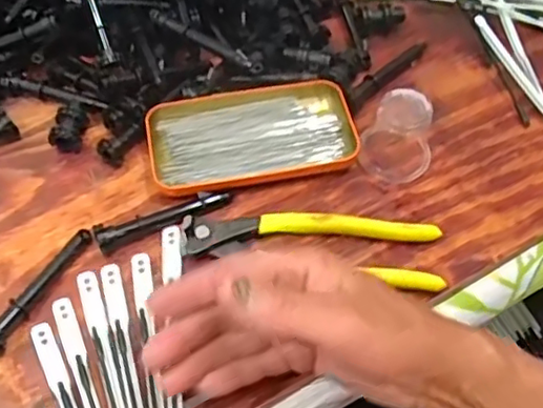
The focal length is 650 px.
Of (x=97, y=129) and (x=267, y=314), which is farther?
(x=97, y=129)

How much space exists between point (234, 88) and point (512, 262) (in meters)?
0.234

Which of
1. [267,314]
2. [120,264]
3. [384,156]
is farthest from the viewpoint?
[384,156]

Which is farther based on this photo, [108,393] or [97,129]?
[97,129]

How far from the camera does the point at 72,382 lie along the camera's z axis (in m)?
0.373

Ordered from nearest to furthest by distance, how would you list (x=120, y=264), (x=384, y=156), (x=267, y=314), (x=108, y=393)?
(x=267, y=314) → (x=108, y=393) → (x=120, y=264) → (x=384, y=156)

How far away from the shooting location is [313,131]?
0.479 meters

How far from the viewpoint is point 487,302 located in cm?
44.1

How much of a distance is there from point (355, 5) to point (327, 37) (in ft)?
0.141

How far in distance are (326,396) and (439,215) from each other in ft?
0.478

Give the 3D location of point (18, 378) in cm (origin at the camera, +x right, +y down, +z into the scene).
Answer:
(-15.1, 10.3, 38.4)

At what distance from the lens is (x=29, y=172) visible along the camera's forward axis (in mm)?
463

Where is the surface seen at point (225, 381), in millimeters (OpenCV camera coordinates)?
(-25, 95, 350)

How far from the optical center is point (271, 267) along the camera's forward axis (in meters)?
0.335

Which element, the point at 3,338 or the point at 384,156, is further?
the point at 384,156

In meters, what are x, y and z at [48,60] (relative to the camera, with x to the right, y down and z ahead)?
(-0.173, -0.111, 0.502)

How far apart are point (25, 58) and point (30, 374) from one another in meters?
0.245

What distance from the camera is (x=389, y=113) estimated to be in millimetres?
437

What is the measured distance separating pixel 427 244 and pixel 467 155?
8.3 cm

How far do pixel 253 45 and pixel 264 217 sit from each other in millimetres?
154

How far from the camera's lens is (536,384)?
324mm

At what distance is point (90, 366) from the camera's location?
1.240 feet

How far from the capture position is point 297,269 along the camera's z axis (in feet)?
1.096
